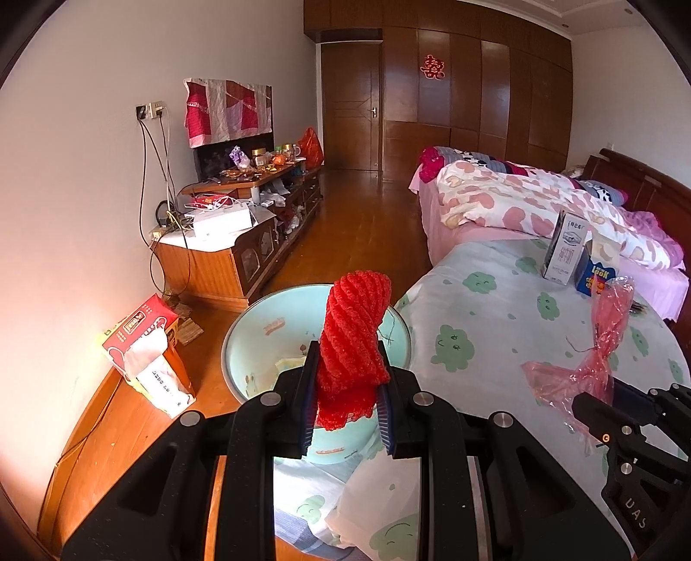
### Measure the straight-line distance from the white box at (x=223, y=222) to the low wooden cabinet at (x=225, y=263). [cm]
Roughly 18.6 cm.

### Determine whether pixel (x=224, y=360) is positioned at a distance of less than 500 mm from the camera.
Yes.

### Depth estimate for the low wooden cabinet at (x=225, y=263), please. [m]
Roughly 1.047 m.

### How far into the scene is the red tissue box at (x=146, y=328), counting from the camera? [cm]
Roughly 77.9 cm.

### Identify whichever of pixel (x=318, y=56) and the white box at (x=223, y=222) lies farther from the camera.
Pixel (x=318, y=56).

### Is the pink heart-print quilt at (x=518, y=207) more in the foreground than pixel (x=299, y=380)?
No.

